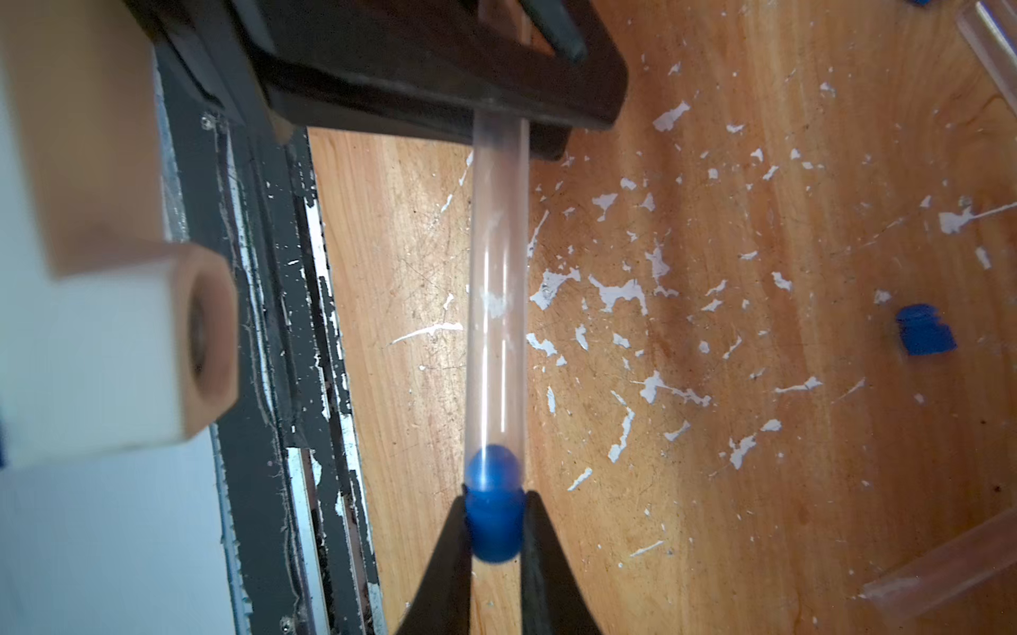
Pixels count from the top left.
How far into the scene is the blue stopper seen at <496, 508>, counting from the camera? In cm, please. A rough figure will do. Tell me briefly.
I'd estimate 8 centimeters.
